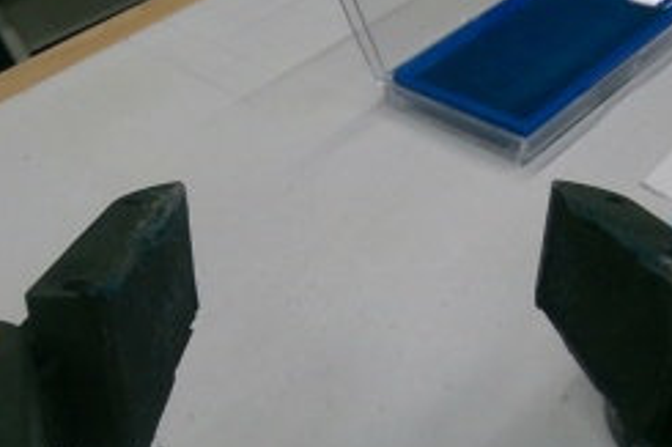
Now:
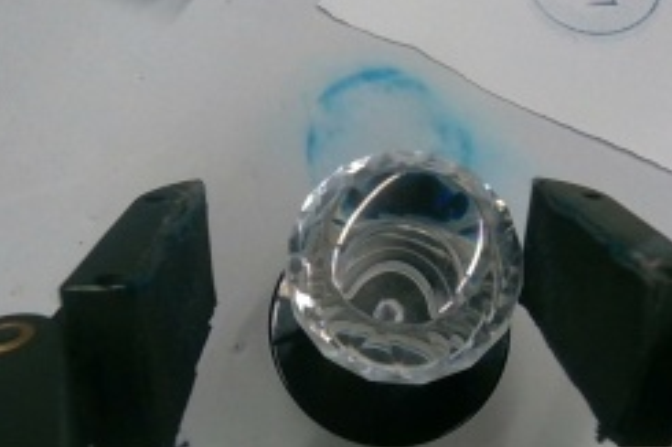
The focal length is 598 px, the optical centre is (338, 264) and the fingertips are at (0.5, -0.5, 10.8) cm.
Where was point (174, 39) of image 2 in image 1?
[526, 192]
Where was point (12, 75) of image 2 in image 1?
[407, 199]
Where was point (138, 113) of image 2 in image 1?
[495, 231]
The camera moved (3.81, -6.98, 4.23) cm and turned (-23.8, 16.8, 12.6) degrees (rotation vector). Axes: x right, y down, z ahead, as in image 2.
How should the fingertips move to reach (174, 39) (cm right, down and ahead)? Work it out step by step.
Match in image 1: (526, 192)
Lens distortion: small
Without the rotation = (526, 192) rotated by (23.8, -16.8, -12.6) degrees = (307, -106)
Shift in y = -106 - 39 = -145 px
Pixels from centre = -106 - 264 = -370 px
Depth = (focal length × move down - pixels from centre × move ahead) / shift = (598 × (-6.98) - (-370) × 4.23) / (-145) = (-4174.04 - (-1565.1)) / (-145) = -2608.94 / (-145) = 18.0 cm
Right of the camera = (x - centre x) × depth / focal length = (174 - 338) × 18.0 / 598 = -4.9 cm
Down from the camera = (y - centre y) × depth / focal length = (39 - 264) × 18.0 / 598 = -6.8 cm
Offset = (right, down, depth) - fingertips = (-4.9, -6.8, 18.0) - (0.5, -0.5, 10.8) = (-5.4, -6.3, 7.2) cm
Would the fingertips close on that exact spot? no
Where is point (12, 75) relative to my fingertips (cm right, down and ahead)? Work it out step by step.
Match in image 1: (407, 199)
Lens distortion: small
Without the rotation = (407, 199) rotated by (23.8, -16.8, -12.6) degrees = (176, -80)
Shift in x = 176 - 12 = 164 px
Pixels from centre = 176 - 338 = -162 px
Depth = (focal length × move right - pixels from centre × move ahead) / shift = (598 × 3.81 - (-162) × 4.23) / 164 = (2278.38 - (-685.26)) / 164 = 2963.64 / 164 = 18.1 cm
Right of the camera = (x - centre x) × depth / focal length = (12 - 338) × 18.1 / 598 = -9.9 cm
Down from the camera = (y - centre y) × depth / focal length = (75 - 264) × 18.1 / 598 = -5.7 cm
Offset = (right, down, depth) - fingertips = (-9.9, -5.7, 18.1) - (0.5, -0.5, 10.8) = (-10.4, -5.2, 7.3) cm
Would the fingertips close on that exact spot? no
